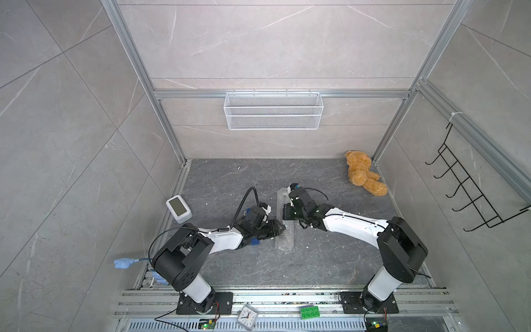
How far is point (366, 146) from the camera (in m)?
1.208
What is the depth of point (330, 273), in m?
0.826
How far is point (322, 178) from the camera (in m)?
1.139
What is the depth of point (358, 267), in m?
0.838
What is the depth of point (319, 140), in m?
1.170
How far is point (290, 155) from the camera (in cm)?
125.3
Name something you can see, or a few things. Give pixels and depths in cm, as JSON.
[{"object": "brown teddy bear", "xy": [359, 162], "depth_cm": 110.3}]
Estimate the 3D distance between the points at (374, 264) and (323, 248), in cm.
21.2
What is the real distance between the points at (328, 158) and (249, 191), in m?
0.687
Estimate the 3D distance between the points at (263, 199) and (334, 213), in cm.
49.8
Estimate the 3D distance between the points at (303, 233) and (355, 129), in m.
0.639
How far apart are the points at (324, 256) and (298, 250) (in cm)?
11.2
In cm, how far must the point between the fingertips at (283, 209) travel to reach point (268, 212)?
7.9
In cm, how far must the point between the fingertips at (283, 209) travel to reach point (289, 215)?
10.2
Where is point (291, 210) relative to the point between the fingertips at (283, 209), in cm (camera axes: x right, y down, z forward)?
2.2, -1.4, -10.7
